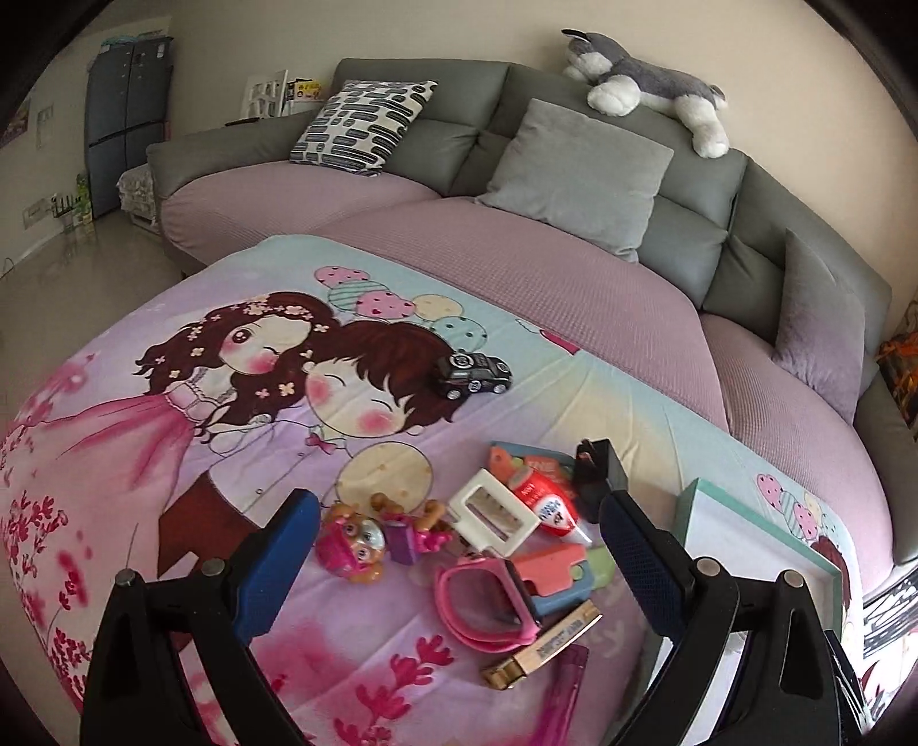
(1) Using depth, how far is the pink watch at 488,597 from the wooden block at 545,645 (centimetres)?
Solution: 4.8
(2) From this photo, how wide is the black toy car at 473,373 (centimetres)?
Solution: 3.3
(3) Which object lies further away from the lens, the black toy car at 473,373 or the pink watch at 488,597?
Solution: black toy car
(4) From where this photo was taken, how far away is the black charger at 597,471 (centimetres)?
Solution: 21.9
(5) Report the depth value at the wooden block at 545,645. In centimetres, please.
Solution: 15.8
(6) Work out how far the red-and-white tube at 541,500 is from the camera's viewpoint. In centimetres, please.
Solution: 21.4
